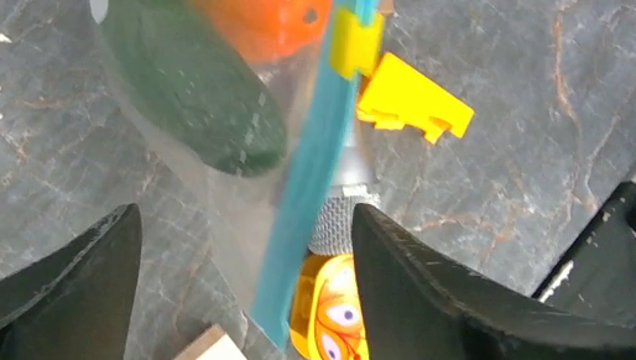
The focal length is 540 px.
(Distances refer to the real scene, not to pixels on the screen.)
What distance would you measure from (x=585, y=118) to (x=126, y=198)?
31.4 cm

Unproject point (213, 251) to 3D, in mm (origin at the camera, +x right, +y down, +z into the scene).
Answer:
(-58, 39, 294)

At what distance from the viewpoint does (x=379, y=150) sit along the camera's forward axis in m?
0.337

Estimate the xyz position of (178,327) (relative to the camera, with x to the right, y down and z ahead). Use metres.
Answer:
(-0.077, 0.080, 0.290)

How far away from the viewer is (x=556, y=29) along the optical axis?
39.0cm

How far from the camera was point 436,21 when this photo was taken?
35.8 cm

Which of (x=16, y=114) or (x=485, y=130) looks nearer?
(x=16, y=114)

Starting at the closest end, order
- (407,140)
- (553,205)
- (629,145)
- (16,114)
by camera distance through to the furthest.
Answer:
(16,114) → (407,140) → (553,205) → (629,145)

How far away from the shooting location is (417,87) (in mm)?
317

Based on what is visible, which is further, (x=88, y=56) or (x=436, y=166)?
(x=436, y=166)

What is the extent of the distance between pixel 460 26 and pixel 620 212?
0.171 meters

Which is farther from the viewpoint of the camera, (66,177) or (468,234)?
(468,234)

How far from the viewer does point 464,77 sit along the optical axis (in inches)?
14.26

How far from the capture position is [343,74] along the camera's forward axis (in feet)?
0.396

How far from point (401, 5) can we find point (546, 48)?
11.2 cm

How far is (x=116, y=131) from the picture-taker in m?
0.284

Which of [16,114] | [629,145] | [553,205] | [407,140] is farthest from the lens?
[629,145]

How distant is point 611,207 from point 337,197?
0.731 feet

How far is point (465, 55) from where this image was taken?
36.3 cm

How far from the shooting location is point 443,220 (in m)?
0.350

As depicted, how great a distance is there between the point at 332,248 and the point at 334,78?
17.8cm

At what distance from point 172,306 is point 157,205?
5.5cm

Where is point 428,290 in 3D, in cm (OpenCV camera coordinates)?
(1.8, 1.8, 9.1)
